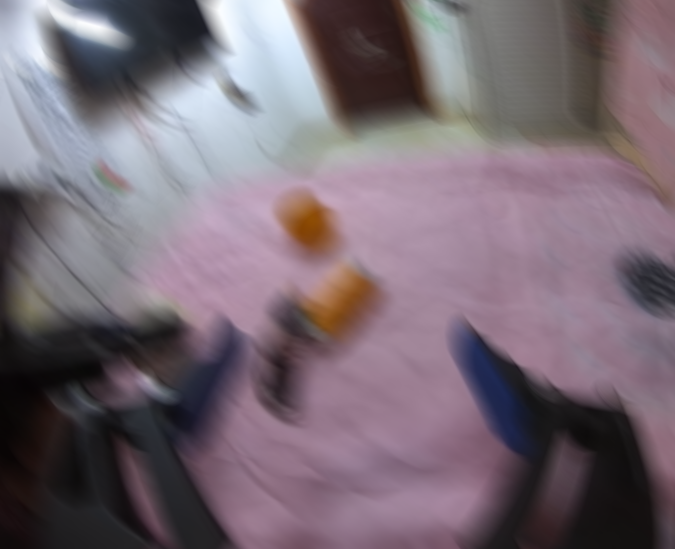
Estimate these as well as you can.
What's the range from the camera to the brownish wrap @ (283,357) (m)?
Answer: 0.163
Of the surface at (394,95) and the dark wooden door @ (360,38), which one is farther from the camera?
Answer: surface at (394,95)
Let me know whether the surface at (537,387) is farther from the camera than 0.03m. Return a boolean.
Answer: true
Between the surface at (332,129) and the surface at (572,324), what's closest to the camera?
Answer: surface at (572,324)
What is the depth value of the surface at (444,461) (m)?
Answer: 0.106
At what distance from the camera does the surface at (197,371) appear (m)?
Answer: 0.079
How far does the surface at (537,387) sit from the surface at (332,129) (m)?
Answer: 2.742
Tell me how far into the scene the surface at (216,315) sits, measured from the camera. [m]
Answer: 0.224
